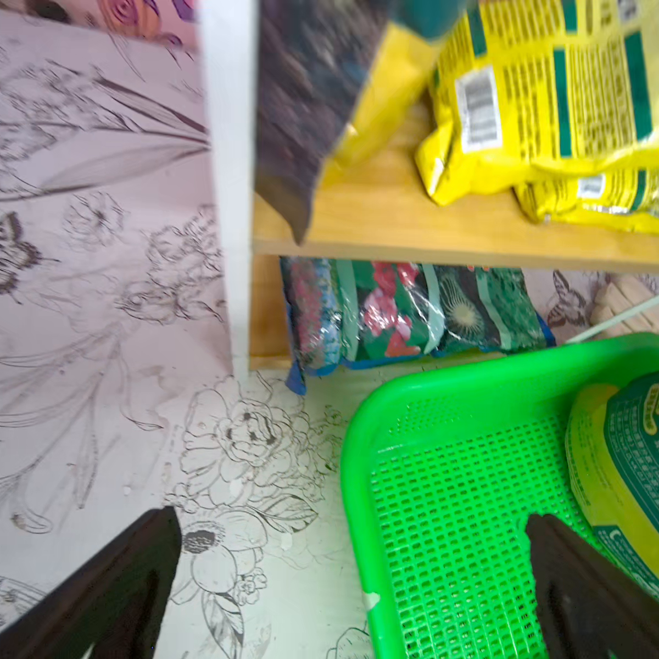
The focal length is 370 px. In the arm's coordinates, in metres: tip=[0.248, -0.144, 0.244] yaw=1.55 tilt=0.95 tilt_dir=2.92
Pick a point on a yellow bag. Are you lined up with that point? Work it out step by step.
Yellow bag: pixel (573, 88)
Spot straight below the gripper: (273, 522)
Gap right in the image ≈ 0.098 m
Gap up in the image ≈ 0.168 m
Image right, in the arm's axes = (cos(yaw), sin(yaw)) = (cos(1.55), sin(1.55)) = (0.021, 1.000)
Image up, in the arm's axes = (-sin(yaw), cos(yaw)) = (-1.000, 0.021)
Move = gap right × image right + gap up × image up = 0.098 × (0.021, 1.000) + 0.168 × (-1.000, 0.021) = (-0.166, 0.102) m
New position = tip + move = (0.248, -0.144) + (-0.166, 0.102) = (0.082, -0.042) m
Distance to move = √((-0.166)² + 0.102²) = 0.195 m
Lined up (within 0.02 m)? 0.195 ≥ 0.02, so no
